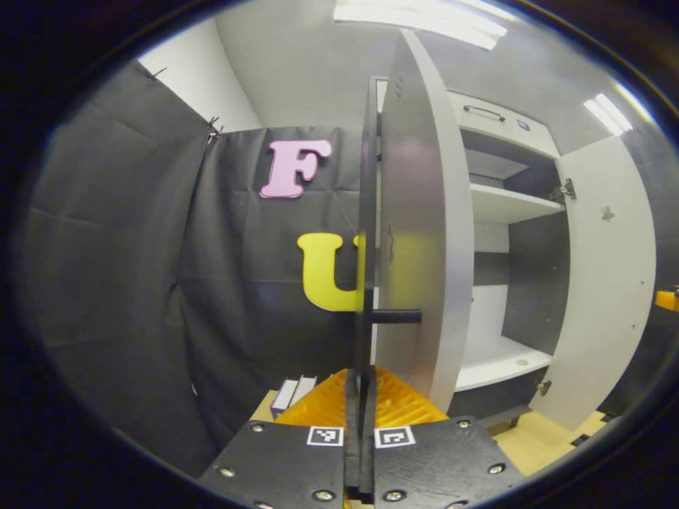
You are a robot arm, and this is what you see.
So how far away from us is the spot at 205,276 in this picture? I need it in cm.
68.4 cm.
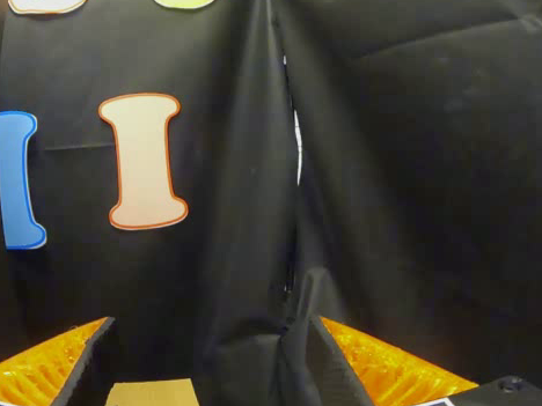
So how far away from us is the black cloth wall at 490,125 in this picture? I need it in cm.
36.6 cm.
